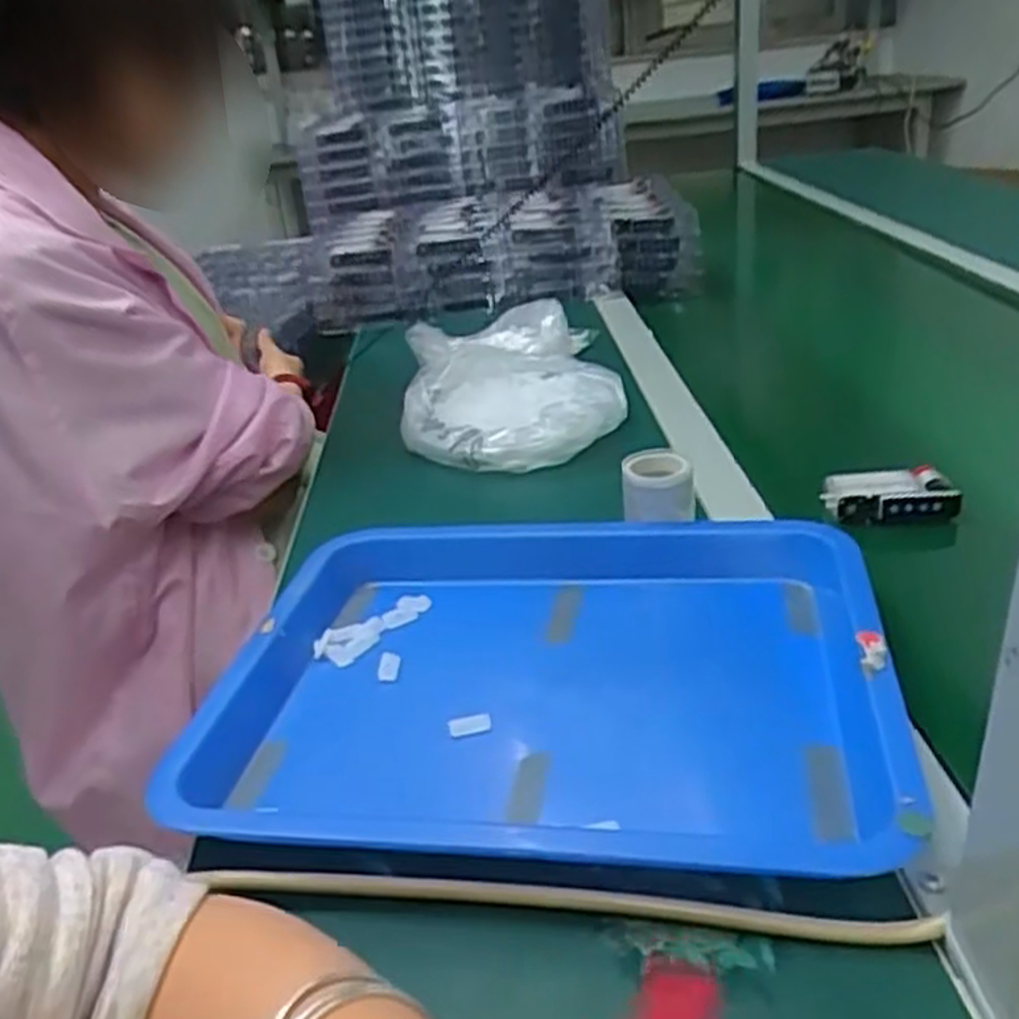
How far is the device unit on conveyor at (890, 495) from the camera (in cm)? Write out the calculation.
Opposite edges: (821, 500), (961, 491)
Real size ≈ 9.1 cm
Size in the image = √((961 - 821)² + (500 - 491)²) = 140 px
Focal length ≈ 930 px
Depth = focal length × real size / size in the image = 930 × 9.1 / 140 = 60.5 cm
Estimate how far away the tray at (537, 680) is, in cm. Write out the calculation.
Opposite edges: (147, 788), (927, 788)
Real size ≈ 39.5 cm
Size in the image = 927 - 147 = 780 px
Depth = focal length × real size / size in the image = 930 × 39.5 / 780 = 47.1 cm
